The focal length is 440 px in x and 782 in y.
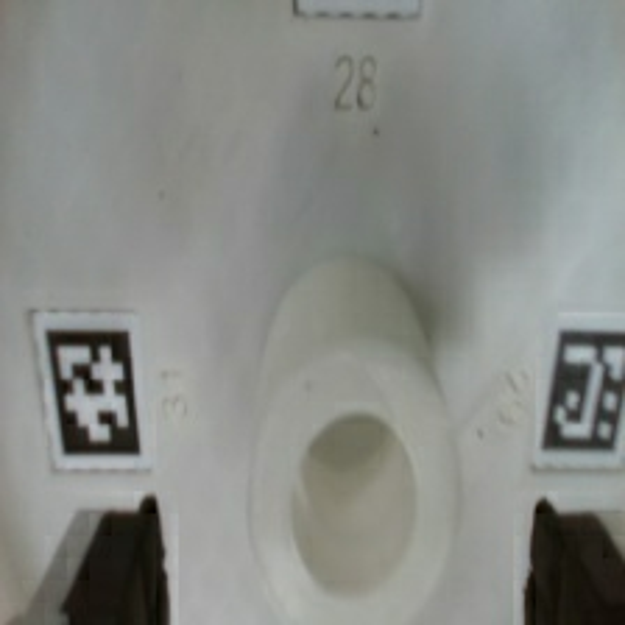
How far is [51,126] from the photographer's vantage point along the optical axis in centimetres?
9.4

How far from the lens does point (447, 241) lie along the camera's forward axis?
101 millimetres

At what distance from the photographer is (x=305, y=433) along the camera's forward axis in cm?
8.2

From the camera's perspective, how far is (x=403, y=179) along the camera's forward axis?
0.320ft

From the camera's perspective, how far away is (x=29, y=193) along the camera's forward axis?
98mm

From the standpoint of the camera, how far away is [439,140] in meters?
0.096

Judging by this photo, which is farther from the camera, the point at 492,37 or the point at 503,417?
the point at 503,417

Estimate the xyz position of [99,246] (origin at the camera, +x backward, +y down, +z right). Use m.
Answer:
(-0.101, -0.008, -0.050)

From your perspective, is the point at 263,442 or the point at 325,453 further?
the point at 325,453

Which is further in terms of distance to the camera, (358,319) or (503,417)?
(503,417)

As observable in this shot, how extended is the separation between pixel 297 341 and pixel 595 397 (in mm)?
78

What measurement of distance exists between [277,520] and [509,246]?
6.2 centimetres

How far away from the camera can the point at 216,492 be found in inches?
4.60

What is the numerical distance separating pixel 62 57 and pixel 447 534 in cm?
9.6

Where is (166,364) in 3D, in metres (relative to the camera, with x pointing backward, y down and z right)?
(-0.108, 0.008, -0.037)

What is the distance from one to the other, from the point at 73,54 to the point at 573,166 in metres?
0.107

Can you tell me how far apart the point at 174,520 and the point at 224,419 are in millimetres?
23

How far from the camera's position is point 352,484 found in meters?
0.108

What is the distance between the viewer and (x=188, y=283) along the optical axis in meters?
0.103

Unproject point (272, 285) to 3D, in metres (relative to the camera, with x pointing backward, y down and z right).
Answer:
(-0.104, -0.003, -0.011)

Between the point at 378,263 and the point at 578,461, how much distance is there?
62 mm
